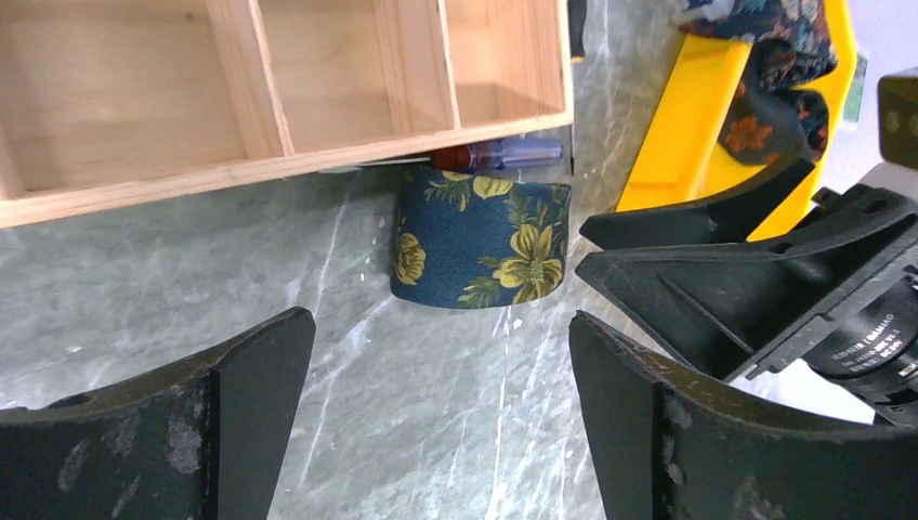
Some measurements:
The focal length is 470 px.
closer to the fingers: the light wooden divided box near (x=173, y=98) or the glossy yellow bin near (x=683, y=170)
My pick is the light wooden divided box.
